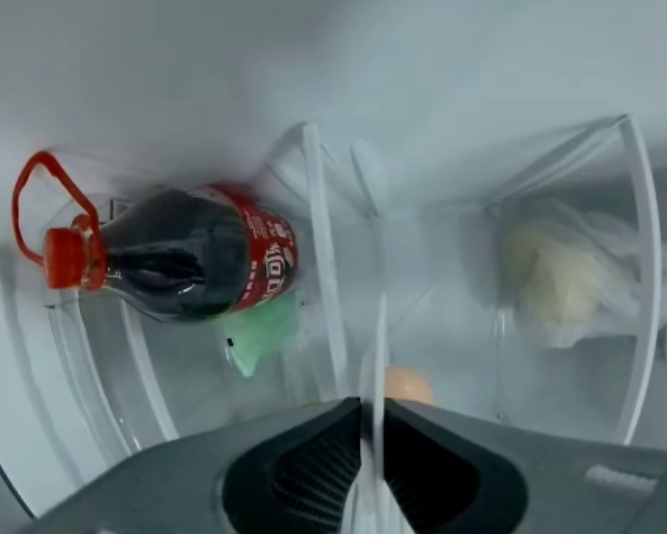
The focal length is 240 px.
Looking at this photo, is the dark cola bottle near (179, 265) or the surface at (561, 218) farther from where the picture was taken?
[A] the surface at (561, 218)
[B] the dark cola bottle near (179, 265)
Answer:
A
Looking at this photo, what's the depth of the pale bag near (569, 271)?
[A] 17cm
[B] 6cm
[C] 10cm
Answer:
A
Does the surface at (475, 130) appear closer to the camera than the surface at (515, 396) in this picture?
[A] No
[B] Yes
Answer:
B
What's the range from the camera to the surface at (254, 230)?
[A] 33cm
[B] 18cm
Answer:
B
